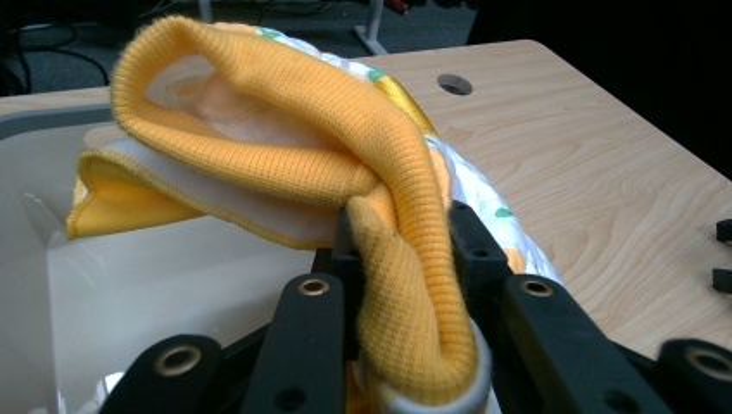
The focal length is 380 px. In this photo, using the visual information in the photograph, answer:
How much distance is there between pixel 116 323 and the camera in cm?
23.3

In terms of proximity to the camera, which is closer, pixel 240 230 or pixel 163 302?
pixel 163 302

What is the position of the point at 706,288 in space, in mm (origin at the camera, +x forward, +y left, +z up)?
(350, -321, -77)

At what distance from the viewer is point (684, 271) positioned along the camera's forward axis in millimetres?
359

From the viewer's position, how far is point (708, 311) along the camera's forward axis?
0.333 metres

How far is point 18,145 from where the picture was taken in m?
0.218

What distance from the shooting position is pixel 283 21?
1.801m

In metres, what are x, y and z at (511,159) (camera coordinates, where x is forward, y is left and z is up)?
(0.418, -0.163, 0.054)

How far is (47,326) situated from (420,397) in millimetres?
258

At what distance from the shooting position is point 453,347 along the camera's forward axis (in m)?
0.069

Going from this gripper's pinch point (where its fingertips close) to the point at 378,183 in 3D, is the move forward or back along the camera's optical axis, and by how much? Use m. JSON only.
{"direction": "back", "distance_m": 0.019}

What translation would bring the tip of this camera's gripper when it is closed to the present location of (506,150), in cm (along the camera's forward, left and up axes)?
(31.3, -15.1, 7.2)

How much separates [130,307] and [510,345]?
9.88 inches

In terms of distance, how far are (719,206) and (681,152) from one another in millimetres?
94

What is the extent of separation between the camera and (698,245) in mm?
386

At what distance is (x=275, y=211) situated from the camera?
0.369 ft

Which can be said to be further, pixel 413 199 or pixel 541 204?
pixel 541 204

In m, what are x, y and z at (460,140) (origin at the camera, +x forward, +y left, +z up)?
(0.421, -0.105, 0.075)

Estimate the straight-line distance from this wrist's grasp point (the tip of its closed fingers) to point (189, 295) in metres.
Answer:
0.198

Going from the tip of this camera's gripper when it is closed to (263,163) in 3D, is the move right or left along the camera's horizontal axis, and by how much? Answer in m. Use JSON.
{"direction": "left", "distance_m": 0.035}

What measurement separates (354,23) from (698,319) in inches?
76.61

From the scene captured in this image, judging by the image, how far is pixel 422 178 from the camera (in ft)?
0.279

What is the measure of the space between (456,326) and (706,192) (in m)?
0.550

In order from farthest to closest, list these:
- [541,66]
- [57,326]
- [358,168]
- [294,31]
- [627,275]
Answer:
[294,31] → [541,66] → [627,275] → [57,326] → [358,168]

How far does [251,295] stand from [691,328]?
1.195 ft

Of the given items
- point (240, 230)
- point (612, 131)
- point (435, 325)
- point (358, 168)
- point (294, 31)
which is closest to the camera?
point (435, 325)

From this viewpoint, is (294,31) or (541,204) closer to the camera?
(541,204)
